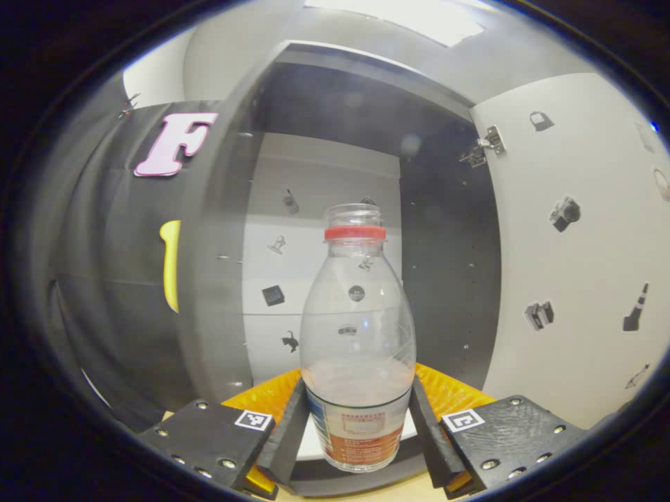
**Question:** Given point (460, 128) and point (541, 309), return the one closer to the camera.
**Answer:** point (541, 309)

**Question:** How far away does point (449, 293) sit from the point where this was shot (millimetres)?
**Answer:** 371

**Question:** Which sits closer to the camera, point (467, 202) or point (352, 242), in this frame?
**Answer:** point (352, 242)

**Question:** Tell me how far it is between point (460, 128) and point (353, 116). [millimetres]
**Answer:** 214

